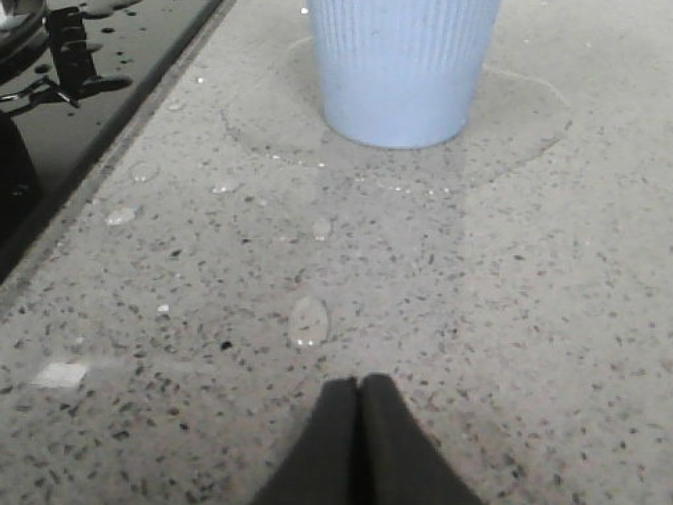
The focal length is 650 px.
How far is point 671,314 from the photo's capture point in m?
0.175

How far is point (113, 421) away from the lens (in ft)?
0.485

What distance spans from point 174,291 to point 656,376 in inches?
5.00

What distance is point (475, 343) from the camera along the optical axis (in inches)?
6.56

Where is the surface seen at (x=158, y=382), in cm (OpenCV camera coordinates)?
(-4.2, 3.1, 15.7)

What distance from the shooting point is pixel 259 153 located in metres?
0.241

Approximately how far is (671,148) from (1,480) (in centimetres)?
24.2

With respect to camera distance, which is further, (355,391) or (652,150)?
(652,150)

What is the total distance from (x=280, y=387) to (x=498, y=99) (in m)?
0.180

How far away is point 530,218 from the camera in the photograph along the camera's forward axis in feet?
0.690

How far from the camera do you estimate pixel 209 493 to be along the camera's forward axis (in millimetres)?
134

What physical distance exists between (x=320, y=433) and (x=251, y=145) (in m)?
0.170

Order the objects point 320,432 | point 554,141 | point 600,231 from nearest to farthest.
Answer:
point 320,432 → point 600,231 → point 554,141

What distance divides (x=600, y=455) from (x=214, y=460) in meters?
0.084

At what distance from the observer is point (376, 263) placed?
19.1 cm

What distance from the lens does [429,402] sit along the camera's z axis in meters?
0.152

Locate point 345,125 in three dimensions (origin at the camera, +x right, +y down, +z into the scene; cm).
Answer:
(0.4, -4.8, 24.5)

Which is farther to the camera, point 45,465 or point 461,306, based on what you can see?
point 461,306

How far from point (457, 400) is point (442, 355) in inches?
0.56

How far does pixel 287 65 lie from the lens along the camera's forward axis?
0.997 feet

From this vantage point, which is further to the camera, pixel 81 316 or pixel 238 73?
pixel 238 73

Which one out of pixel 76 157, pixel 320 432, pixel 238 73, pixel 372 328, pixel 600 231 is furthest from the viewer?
pixel 238 73

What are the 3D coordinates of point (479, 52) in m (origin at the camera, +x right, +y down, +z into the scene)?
(0.050, -0.070, 0.227)
